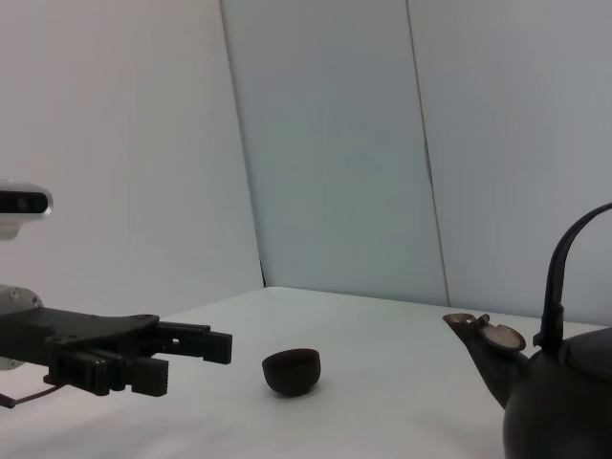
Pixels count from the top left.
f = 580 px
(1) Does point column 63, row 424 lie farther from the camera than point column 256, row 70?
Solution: no
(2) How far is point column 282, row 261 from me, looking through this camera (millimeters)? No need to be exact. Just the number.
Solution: 963
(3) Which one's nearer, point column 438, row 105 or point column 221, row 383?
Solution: point column 221, row 383
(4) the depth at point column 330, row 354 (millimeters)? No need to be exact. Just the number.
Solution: 602
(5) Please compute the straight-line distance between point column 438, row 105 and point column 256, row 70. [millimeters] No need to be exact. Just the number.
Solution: 348
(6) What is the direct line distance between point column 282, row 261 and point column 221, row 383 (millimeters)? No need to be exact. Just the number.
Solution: 416
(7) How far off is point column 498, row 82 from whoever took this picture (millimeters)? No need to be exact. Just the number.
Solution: 599
